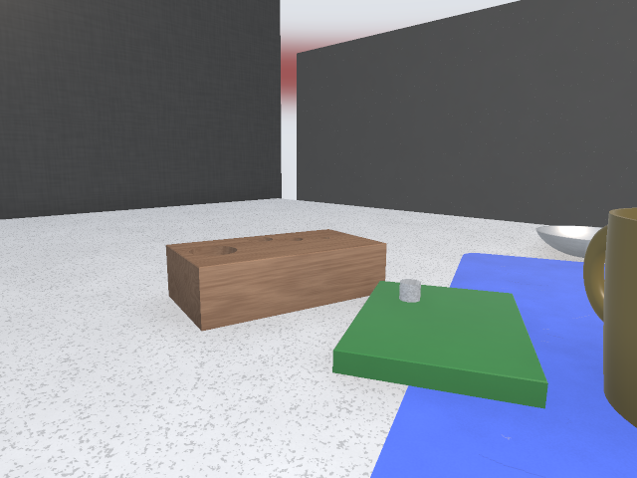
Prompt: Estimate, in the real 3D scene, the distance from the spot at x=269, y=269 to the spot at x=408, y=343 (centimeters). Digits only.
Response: 10.3

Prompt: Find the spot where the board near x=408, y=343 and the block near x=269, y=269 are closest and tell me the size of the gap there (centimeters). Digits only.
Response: 0.5

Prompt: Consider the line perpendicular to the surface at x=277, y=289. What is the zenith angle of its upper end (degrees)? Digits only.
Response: 90

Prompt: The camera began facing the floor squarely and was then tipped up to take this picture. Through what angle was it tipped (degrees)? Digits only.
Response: 79

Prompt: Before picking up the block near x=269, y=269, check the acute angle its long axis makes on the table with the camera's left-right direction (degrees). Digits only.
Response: 33

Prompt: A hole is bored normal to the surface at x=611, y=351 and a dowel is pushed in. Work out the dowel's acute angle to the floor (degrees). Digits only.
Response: 6

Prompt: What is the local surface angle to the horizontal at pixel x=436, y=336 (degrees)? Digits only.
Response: 0

